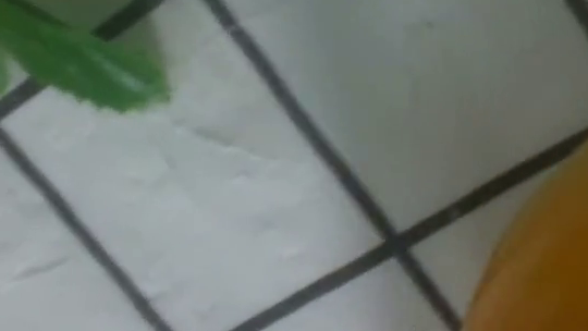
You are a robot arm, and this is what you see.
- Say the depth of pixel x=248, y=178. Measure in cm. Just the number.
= 14.3
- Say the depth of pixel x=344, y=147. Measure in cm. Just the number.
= 13.9
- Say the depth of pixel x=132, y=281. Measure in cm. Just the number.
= 15.1
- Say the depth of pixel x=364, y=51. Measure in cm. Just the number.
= 13.4
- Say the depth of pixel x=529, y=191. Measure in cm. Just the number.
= 13.6
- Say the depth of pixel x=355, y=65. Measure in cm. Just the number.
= 13.5
